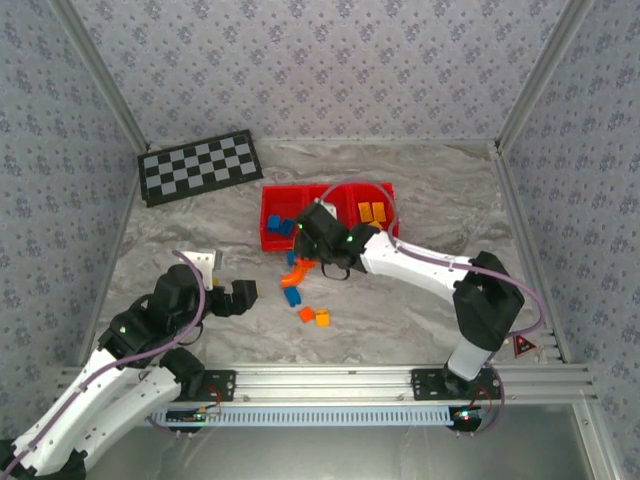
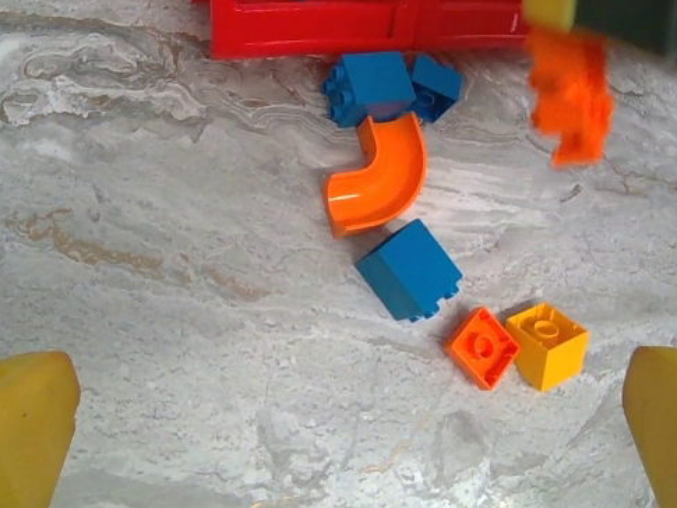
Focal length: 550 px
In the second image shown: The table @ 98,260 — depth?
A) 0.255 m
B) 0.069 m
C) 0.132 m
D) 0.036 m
A)
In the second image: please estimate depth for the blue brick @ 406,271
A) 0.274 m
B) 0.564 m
A)
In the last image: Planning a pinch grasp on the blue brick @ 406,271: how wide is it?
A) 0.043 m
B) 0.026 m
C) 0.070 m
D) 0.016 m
A)
